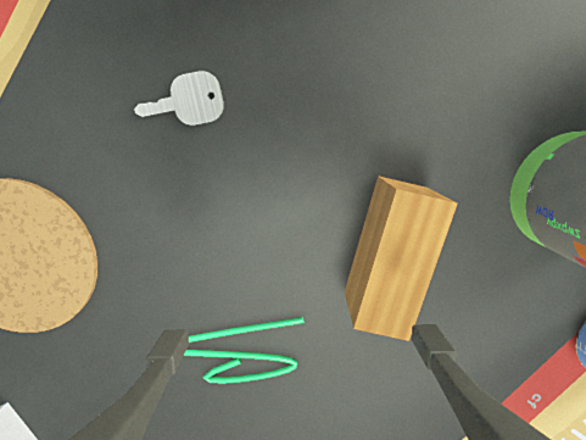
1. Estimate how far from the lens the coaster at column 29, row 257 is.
I'd estimate 21.7 centimetres.
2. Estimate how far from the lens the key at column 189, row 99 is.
I'd estimate 19.5 centimetres.
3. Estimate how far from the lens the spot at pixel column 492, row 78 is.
I'd estimate 19.4 centimetres.
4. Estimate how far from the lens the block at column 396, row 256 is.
I'd estimate 17.7 centimetres.
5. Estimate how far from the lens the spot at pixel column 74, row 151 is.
I'd estimate 20.5 centimetres.
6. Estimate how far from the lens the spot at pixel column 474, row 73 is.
I'd estimate 19.3 centimetres.
